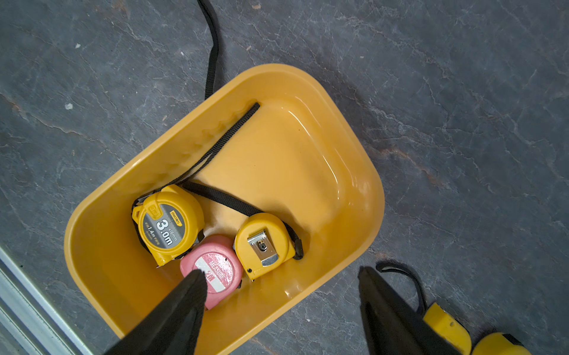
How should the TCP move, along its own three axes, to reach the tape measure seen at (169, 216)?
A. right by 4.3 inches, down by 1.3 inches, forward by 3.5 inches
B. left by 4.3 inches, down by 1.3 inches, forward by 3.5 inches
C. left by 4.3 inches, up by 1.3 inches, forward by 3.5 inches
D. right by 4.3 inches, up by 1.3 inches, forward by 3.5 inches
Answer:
B
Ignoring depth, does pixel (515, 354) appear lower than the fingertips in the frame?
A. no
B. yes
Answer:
B
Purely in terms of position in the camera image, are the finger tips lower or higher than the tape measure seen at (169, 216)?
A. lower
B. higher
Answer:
A
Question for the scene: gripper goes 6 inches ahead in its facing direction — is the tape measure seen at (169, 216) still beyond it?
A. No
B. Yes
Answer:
A
